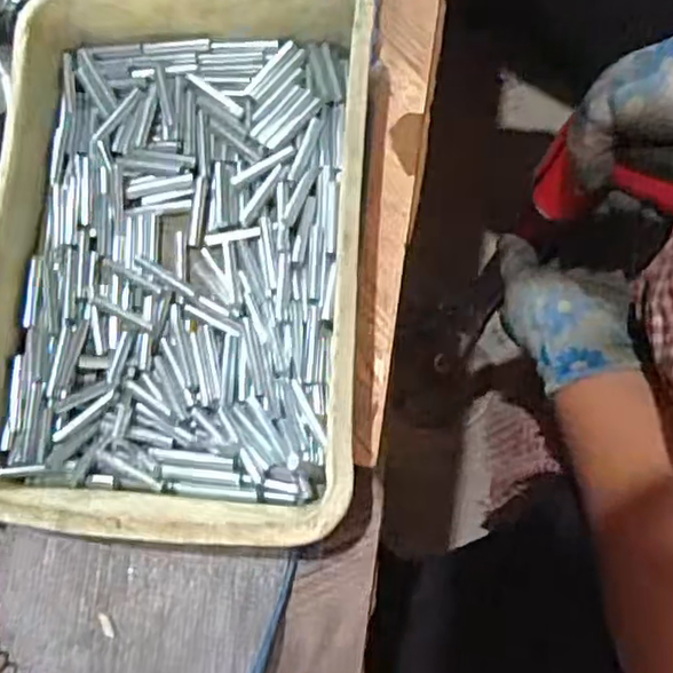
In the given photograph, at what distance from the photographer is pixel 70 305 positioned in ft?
0.878

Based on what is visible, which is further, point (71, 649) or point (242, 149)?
point (242, 149)

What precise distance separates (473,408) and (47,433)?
2.044 feet

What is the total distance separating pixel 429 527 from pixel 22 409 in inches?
23.18

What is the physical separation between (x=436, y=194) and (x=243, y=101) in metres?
0.747

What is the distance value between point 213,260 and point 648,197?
27.8 cm

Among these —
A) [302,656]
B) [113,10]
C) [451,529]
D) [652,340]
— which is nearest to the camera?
[302,656]

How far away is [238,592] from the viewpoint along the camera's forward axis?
0.252 metres

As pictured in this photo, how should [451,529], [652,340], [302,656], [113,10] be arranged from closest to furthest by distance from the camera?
[302,656] → [113,10] → [652,340] → [451,529]

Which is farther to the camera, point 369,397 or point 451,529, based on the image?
point 451,529

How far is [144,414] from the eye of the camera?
0.260m

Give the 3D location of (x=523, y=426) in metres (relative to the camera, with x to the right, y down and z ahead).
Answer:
(0.145, 0.070, 0.589)

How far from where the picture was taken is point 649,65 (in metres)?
0.391

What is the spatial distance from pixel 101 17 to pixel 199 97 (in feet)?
0.163

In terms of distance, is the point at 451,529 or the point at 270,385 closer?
the point at 270,385

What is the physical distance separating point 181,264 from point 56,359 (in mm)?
58

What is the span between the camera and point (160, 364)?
0.871 ft

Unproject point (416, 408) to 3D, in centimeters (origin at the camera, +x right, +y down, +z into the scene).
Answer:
(8.5, 7.8, 81.2)

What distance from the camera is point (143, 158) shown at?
28.5cm

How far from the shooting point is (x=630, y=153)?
0.421 m

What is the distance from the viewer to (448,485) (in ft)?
2.612

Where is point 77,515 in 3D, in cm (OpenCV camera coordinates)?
(-8.0, 5.6, 22.1)

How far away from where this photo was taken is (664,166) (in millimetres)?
414
